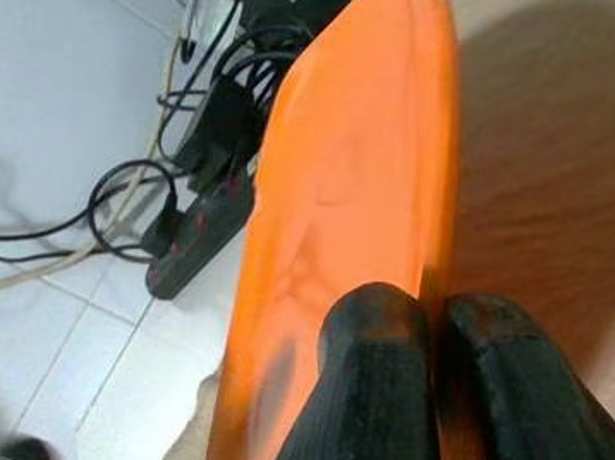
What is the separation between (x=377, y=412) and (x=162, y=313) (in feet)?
1.993

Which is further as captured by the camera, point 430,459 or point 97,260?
point 97,260

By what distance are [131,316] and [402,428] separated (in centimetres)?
71.1

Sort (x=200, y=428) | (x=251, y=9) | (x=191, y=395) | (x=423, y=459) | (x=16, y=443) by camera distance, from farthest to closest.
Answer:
(x=251, y=9) > (x=191, y=395) > (x=200, y=428) > (x=16, y=443) > (x=423, y=459)

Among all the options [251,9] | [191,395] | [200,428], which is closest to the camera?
[200,428]

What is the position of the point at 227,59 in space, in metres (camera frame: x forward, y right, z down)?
(0.531, -0.059, -0.128)

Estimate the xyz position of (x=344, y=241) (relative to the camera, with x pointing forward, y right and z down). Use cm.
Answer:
(19.4, 1.1, 0.3)

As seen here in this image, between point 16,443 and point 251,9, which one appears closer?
point 16,443

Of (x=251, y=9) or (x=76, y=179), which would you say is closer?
(x=251, y=9)

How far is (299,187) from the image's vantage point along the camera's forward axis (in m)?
0.245

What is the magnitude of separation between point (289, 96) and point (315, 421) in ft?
0.720

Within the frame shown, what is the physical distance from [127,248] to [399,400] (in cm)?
69.6

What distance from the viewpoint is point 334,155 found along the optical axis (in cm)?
22.0

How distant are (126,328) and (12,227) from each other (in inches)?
5.86

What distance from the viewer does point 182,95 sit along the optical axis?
0.709 m

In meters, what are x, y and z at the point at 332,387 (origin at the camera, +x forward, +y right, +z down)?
(0.070, 0.003, 0.016)

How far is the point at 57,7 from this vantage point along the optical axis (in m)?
0.722

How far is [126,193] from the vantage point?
0.729m

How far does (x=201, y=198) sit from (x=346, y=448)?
54.2cm

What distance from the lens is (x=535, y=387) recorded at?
2.64 inches

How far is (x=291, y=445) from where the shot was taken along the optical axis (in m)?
0.066

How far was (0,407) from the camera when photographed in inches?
28.05

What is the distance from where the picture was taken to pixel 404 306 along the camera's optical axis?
86 millimetres
